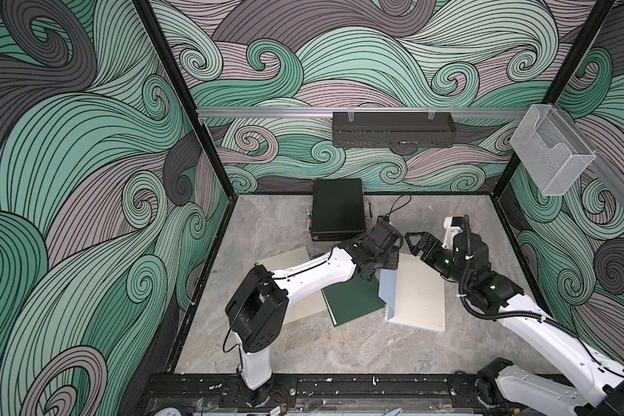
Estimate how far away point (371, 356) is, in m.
0.812
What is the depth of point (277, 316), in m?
0.460
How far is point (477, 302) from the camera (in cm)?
55.1
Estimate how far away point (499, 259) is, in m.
1.023
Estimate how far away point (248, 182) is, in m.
1.244
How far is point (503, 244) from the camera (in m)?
1.068
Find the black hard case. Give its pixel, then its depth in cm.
(336, 203), 118.1 cm
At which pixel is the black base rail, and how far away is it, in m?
(465, 386), 0.756 m
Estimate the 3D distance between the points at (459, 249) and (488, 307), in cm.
12.4
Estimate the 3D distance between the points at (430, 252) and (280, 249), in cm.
59.3
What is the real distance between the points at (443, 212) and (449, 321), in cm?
45.9
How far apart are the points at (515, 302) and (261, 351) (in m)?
0.478
